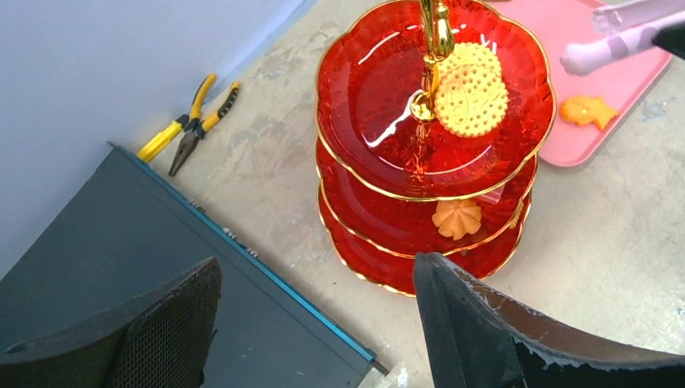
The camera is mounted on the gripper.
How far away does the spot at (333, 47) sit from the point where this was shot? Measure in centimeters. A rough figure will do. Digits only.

30

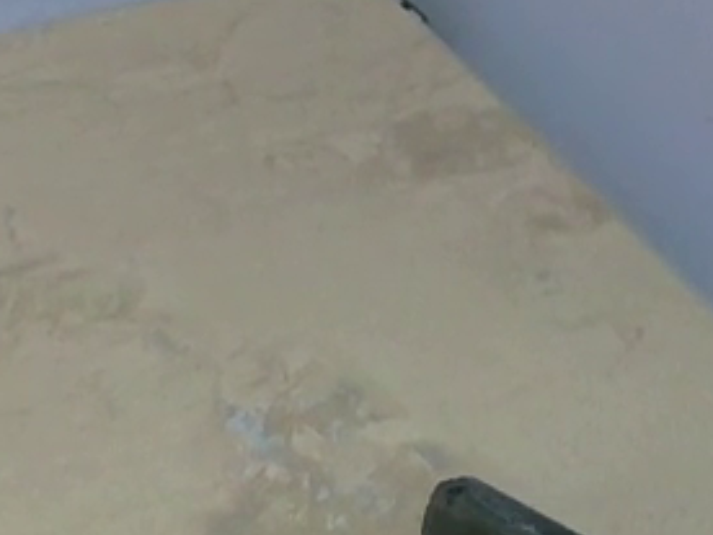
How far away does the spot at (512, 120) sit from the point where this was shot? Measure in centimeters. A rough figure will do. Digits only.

45

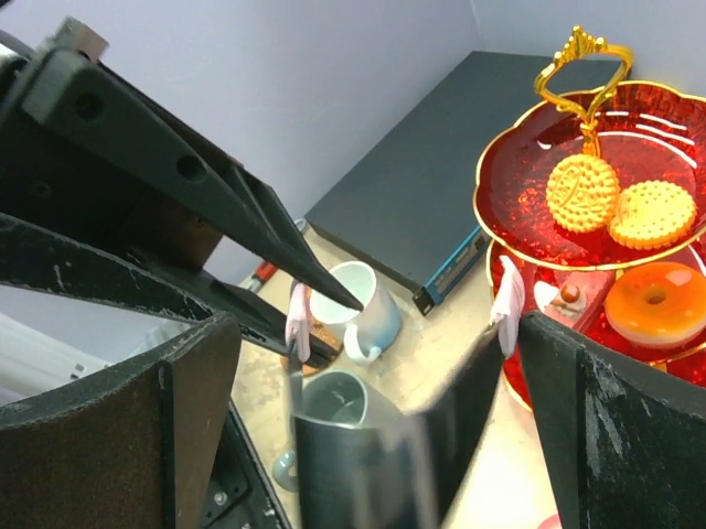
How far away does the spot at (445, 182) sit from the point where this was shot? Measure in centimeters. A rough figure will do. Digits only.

67

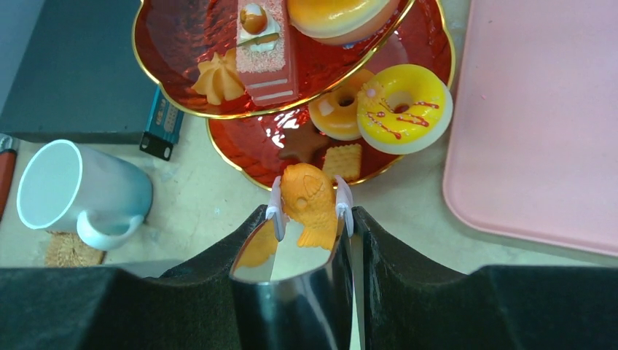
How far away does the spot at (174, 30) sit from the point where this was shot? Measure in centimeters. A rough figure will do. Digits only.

22

